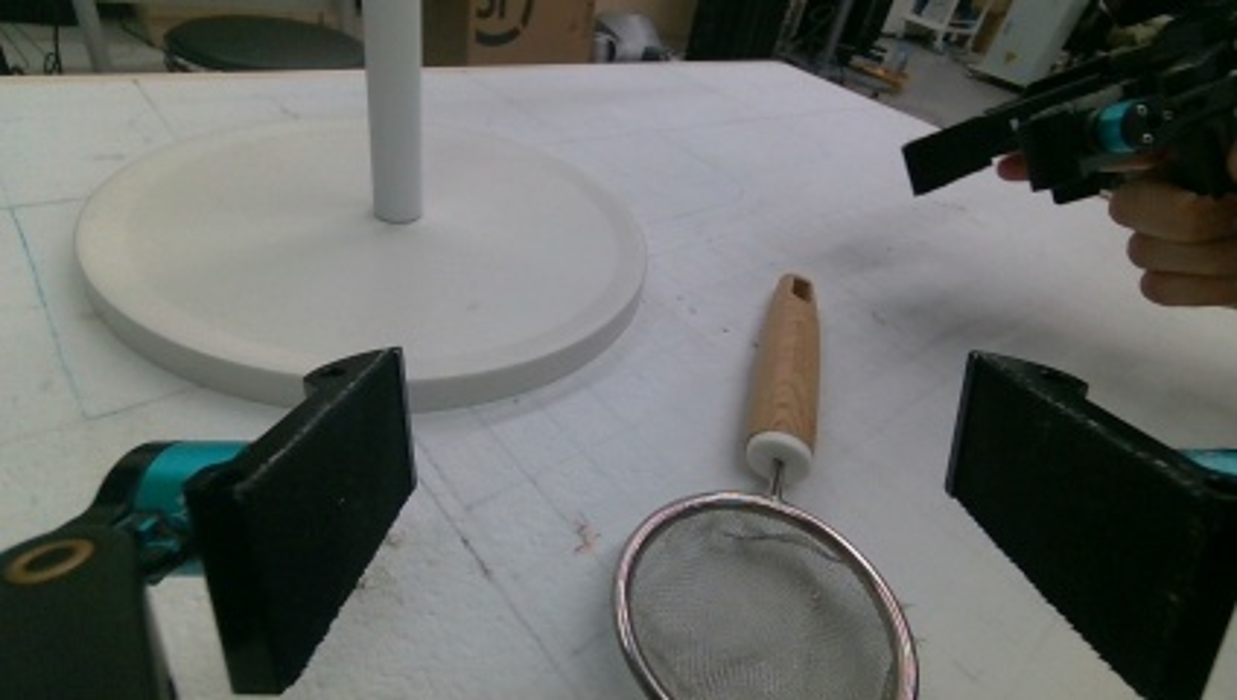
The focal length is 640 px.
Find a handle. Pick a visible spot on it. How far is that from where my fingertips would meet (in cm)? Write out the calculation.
Where the fingertips would meet: at (672, 391), depth ≈ 11.4 cm
Handle: at (780, 412), depth ≈ 19.5 cm
Forward = object depth − fingertip depth = 19.5 − 11.4 = 8.1 cm
Right of the fingertips ≈ 4.0 cm
Down from the fingertips ≈ 1.2 cm
Distance = √(forward² + right² + down²) = √(8.1² + 4.0² + 1.2²) = 9.1 cm
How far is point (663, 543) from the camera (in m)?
0.173
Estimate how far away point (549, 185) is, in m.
0.311
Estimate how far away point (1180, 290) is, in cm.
27.0
